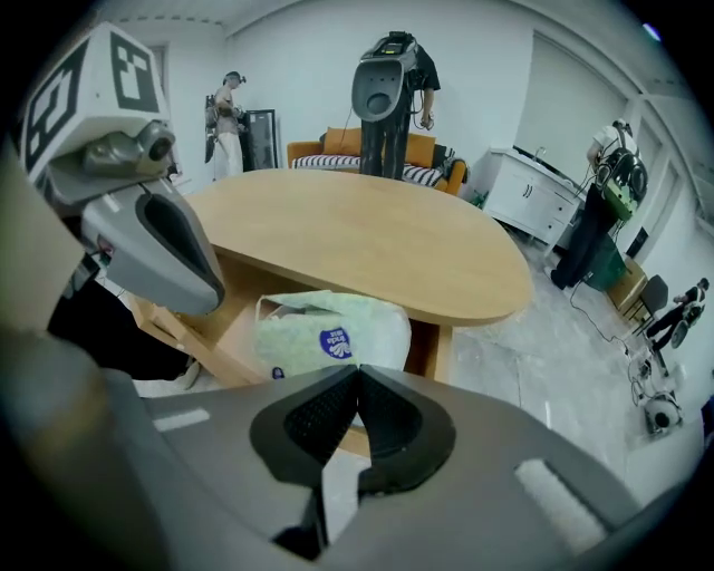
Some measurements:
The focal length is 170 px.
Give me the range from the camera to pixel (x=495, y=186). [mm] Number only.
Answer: 1146
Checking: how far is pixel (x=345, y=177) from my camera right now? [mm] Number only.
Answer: 461
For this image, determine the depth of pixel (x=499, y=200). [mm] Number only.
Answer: 1205
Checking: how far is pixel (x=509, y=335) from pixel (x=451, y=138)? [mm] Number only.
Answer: 1961
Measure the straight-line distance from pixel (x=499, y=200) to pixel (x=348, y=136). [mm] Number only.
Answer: 1692
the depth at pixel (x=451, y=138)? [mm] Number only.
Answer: 1343
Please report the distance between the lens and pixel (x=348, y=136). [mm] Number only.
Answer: 1532
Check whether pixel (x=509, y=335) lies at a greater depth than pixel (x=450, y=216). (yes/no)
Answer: Yes
